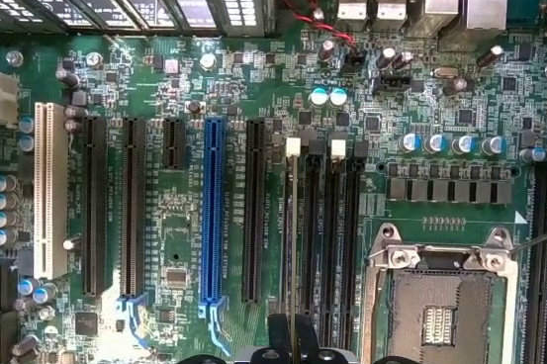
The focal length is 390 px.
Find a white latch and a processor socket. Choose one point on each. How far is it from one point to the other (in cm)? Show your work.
White latch: at (293, 147), depth: about 17.9 cm
Processor socket: at (438, 311), depth: about 19.6 cm
Offset in the image plane: about 11.0 cm
Depth offset = 19.6 - 17.9 = 1.7 cm
Straight-line distance = sqrt(offset in the image plane^2 + depth offset^2) = sqrt(11.0^2 + 1.7^2) = 11.1 cm
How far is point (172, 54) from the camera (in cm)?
19.6
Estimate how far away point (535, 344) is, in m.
0.20
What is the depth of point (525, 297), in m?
0.20
